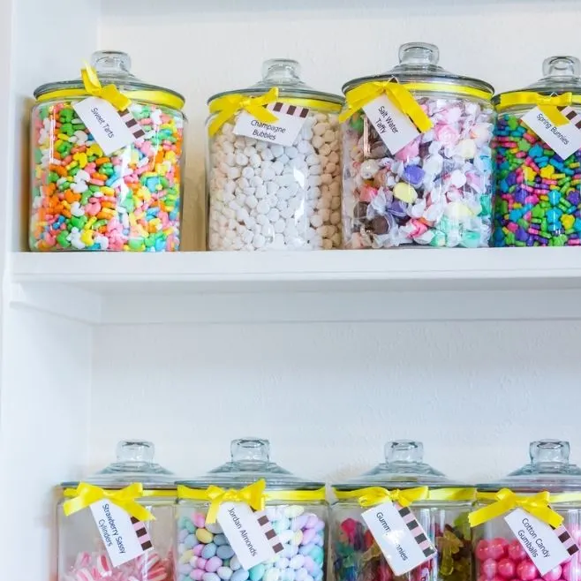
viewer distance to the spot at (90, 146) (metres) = 2.03
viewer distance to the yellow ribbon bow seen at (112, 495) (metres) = 2.06
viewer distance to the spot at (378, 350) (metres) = 2.24
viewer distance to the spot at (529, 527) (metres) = 1.97
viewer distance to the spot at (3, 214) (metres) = 2.04
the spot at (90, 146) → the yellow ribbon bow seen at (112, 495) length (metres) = 0.41
